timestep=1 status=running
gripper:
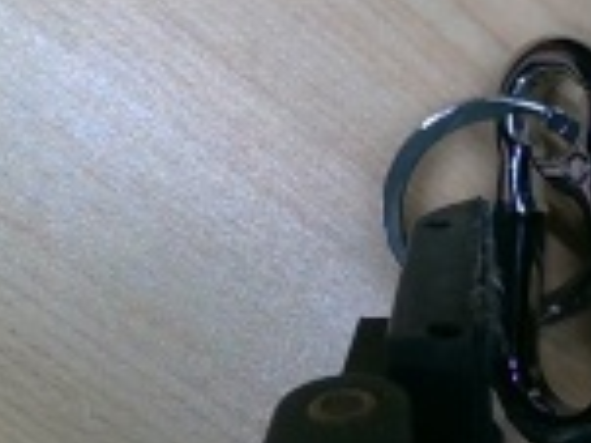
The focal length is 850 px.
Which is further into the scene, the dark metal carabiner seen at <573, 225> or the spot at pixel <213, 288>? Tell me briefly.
The spot at pixel <213, 288>, I'd say.

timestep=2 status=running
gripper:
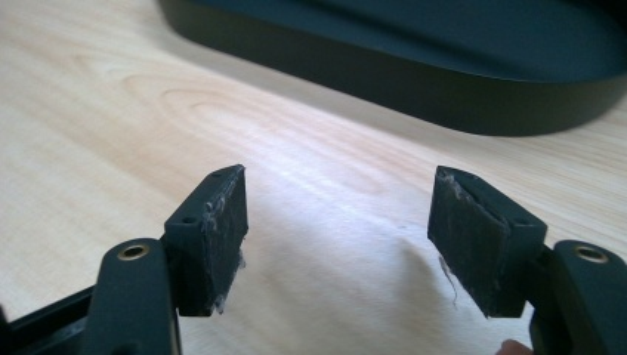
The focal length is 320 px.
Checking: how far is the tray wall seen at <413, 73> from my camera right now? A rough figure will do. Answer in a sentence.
The tray wall seen at <413, 73> sits about 13cm away.

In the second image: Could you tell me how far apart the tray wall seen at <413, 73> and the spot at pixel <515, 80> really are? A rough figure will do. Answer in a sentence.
They're about 4cm apart.

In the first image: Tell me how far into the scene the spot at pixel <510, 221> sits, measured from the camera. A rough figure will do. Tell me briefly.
Around 9cm.

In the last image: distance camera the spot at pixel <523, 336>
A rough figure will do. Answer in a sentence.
The depth is 9cm.

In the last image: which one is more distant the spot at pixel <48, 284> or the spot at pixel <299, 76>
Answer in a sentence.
It would be the spot at pixel <299, 76>.

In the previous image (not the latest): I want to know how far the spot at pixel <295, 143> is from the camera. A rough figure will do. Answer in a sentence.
It's about 11cm away.

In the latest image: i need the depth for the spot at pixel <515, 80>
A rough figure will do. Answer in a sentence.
The spot at pixel <515, 80> sits about 12cm away.

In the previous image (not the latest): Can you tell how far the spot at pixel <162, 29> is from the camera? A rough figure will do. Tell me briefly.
About 12cm.

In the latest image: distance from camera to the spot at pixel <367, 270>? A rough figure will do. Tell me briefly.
Roughly 11cm.

